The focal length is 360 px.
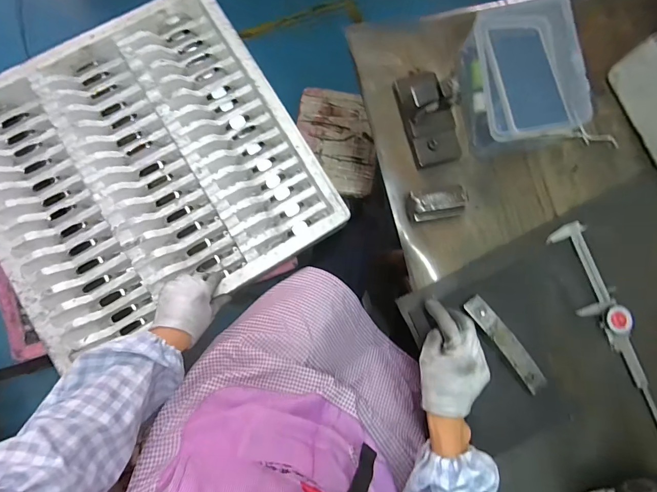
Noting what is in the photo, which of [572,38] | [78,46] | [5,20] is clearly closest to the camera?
[572,38]

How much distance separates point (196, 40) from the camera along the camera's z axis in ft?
2.352

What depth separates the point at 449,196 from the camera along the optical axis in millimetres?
457

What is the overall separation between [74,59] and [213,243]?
44.3 cm

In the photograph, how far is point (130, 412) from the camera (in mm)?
425

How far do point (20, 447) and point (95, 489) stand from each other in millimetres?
82

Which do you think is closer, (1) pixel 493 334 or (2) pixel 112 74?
(1) pixel 493 334

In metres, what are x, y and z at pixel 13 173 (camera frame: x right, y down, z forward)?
(-0.571, -0.132, 0.656)

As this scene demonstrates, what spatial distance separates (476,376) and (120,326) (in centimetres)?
57.4

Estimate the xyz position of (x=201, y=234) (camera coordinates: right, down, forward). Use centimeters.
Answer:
(-23.3, -2.2, 66.1)

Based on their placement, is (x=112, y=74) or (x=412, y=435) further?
(x=112, y=74)

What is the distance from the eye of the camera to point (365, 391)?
23.35 inches

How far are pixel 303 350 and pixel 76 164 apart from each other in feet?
1.695

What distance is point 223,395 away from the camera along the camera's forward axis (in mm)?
483

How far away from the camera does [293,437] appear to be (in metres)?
0.434

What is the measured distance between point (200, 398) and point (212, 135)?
460 mm

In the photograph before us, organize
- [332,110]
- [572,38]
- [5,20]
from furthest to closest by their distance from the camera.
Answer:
1. [5,20]
2. [332,110]
3. [572,38]

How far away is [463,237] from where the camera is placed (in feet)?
1.635

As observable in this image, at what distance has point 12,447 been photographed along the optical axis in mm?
347

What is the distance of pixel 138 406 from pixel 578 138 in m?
0.700

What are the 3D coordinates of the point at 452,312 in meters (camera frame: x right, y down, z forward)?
(0.159, 0.085, 0.455)

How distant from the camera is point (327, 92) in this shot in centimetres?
95.4

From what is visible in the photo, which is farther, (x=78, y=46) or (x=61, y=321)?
(x=78, y=46)
